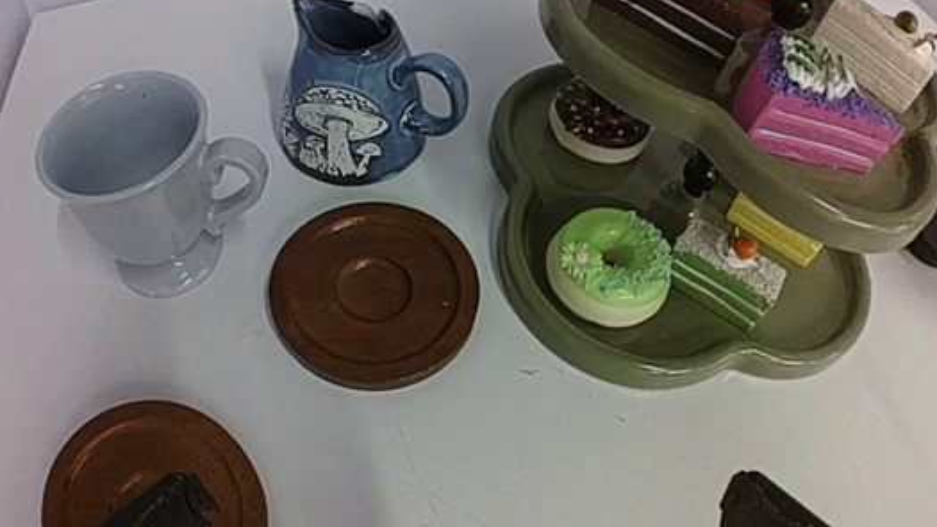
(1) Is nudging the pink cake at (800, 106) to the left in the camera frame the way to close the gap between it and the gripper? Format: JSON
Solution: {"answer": "yes"}
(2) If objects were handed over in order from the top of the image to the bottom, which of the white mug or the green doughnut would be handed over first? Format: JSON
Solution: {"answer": "the white mug"}
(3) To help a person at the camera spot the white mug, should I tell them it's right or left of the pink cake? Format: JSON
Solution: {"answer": "left"}
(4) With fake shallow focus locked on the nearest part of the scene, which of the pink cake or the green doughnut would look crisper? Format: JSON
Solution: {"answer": "the pink cake"}
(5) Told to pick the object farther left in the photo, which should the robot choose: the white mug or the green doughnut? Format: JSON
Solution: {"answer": "the white mug"}
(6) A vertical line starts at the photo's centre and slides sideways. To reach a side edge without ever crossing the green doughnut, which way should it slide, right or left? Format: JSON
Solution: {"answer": "left"}
